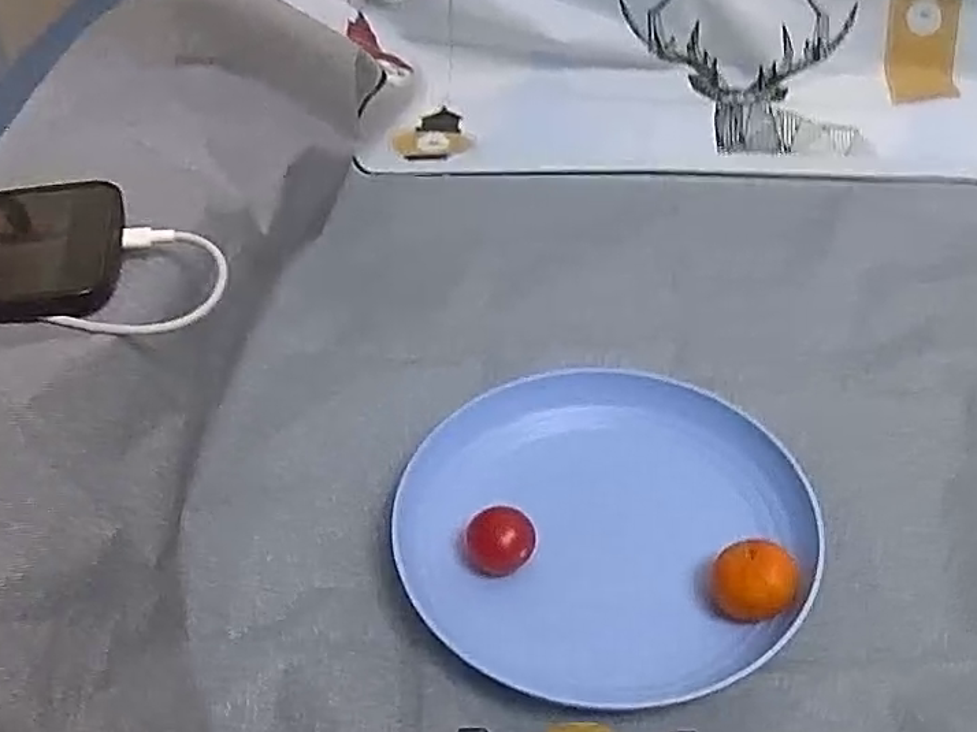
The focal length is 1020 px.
From the viewpoint of someone looking out from the camera, is the printed deer pillowcase on their left or right? -> Right.
If my eyes are on the small red fruit @ x=501, y=539 and I'm where the camera is, should I glance right or left to spot the small orange @ x=754, y=580? -> Right.
Where would the printed deer pillowcase land, bottom or top, once the image is given a quarter-turn counterclockwise? -> Top.
If the camera may only move in a straight line, which of the small red fruit @ x=501, y=539 or the printed deer pillowcase is the shorter trip to bump? -> The small red fruit.
If the small red fruit @ x=501, y=539 tows the small orange @ x=754, y=580 behind it, which way is the pair heading in the image, left or right? -> Left.
